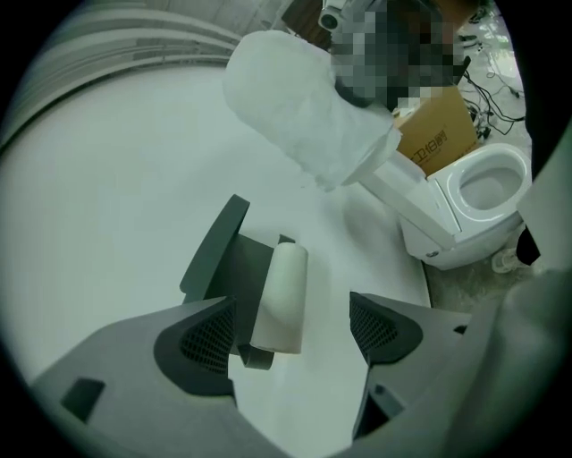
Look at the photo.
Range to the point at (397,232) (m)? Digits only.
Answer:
0.425
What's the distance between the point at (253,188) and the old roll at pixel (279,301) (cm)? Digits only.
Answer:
23.6
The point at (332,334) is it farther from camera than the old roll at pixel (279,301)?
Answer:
Yes.
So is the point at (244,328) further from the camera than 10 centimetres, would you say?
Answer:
Yes.
